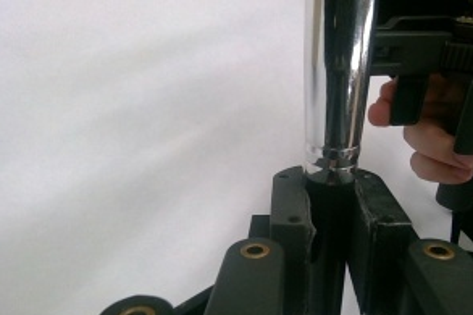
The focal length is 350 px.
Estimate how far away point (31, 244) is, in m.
0.147
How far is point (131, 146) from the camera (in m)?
0.199
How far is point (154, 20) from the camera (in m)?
0.265
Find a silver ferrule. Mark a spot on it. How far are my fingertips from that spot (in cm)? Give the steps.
Where the fingertips would meet: pixel (320, 200), depth ≈ 11.2 cm
Silver ferrule: pixel (339, 20), depth ≈ 7.4 cm
Ahead = object depth - fingertip depth = 7.4 - 11.2 = -3.8 cm
Right of the fingertips ≈ 0.1 cm
Down from the fingertips ≈ -3.9 cm
Straight-line distance = sqrt(ahead^2 + right^2 + down^2) = sqrt((-3.8)^2 + 0.1^2 + (-3.9)^2) = 5.4 cm
